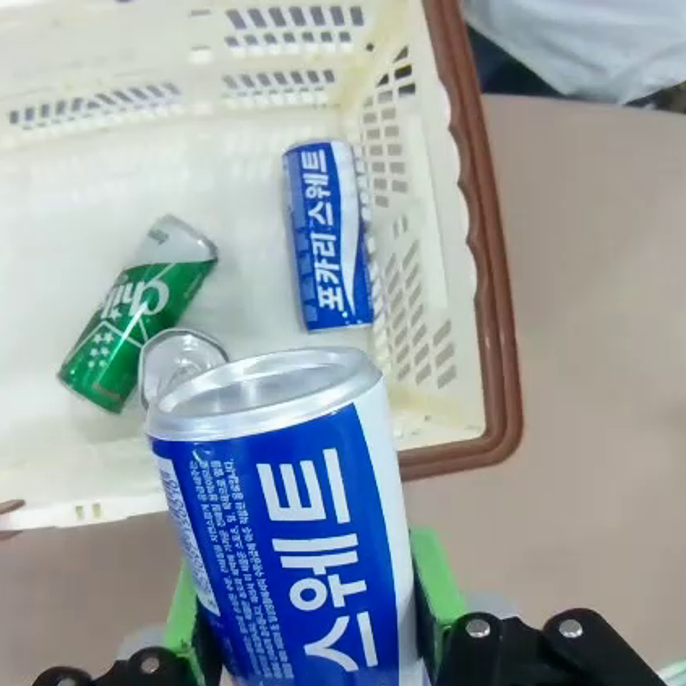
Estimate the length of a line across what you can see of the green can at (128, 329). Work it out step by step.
Actual size: about 13.1 cm
Edge pixels: (85, 397), (194, 228)
Size in pixels = sqrt((194 - 85)^2 + (397 - 228)^2) = 201 px
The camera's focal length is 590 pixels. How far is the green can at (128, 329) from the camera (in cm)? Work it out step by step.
Depth = focal length * actual size / size in pixels = 590 * 13.1 / 201 = 38.5 cm
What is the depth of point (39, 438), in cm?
41.4
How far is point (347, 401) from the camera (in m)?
0.110
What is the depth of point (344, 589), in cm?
11.7
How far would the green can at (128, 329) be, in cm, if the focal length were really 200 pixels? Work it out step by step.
Depth = focal length * actual size / size in pixels = 200 * 13.1 / 201 = 13.0 cm
